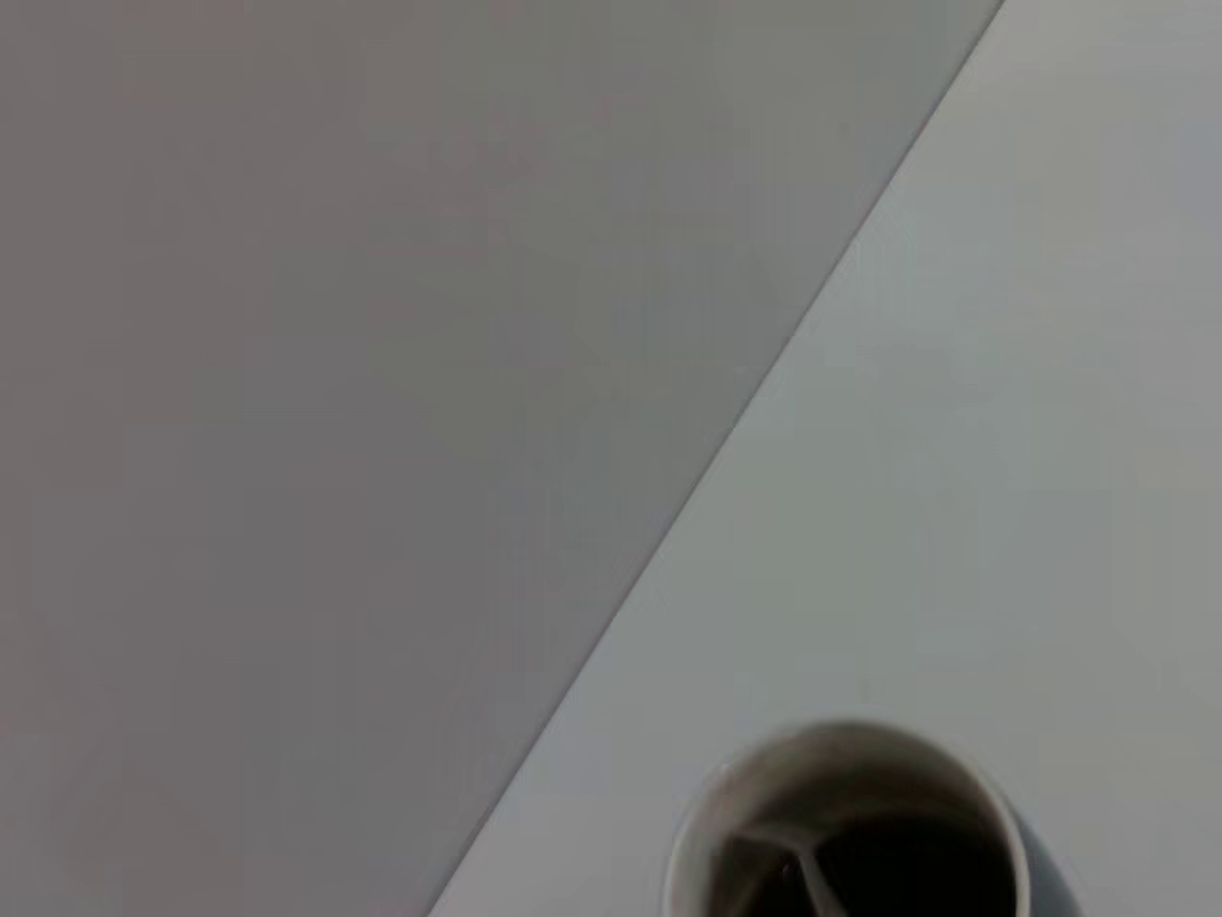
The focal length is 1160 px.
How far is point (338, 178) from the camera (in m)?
0.294
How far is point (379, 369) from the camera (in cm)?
31.9
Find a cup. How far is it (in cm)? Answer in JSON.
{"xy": [833, 820], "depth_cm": 30.1}
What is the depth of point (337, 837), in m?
0.350
